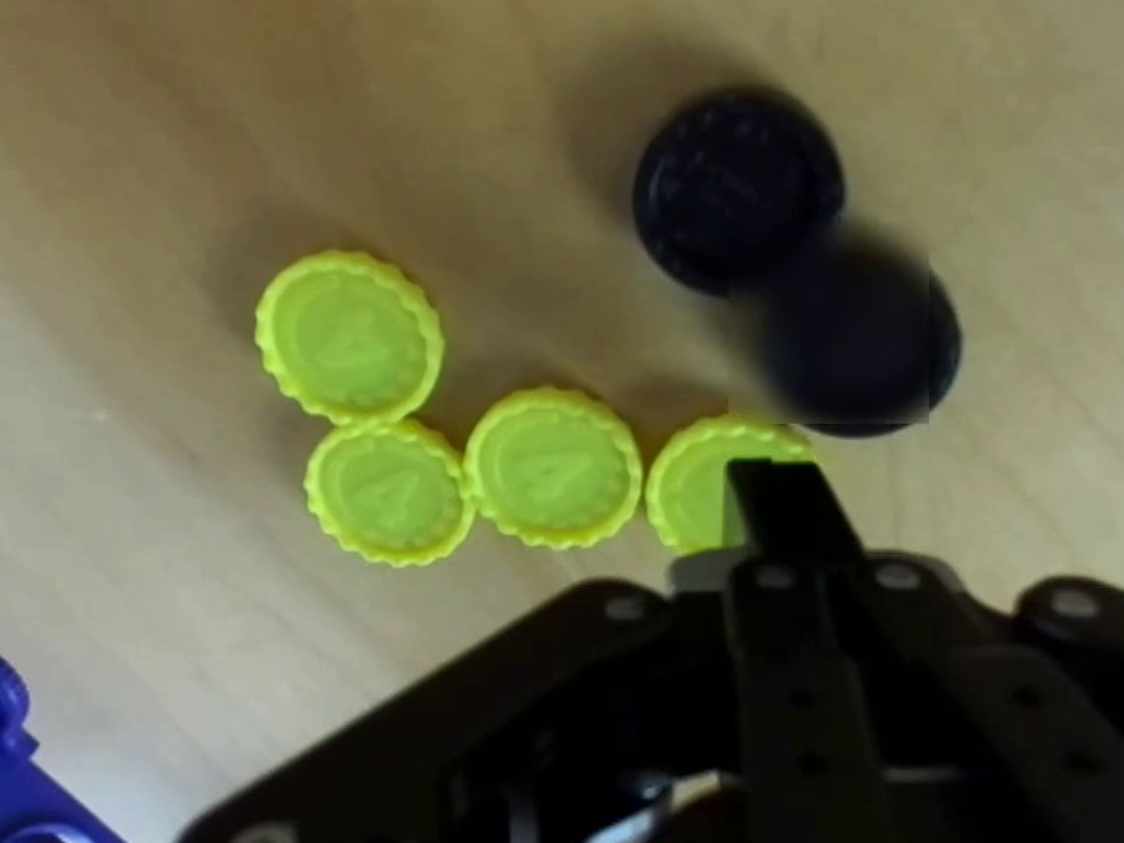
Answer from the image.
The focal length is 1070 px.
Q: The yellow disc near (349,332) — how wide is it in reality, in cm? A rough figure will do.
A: 3 centimeters.
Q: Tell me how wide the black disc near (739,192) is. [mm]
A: 31 millimeters.
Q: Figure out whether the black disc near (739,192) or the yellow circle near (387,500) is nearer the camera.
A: The black disc.
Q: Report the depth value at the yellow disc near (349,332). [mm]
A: 180 millimeters.
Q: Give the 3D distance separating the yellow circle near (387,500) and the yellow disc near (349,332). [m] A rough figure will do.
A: 0.03 meters.
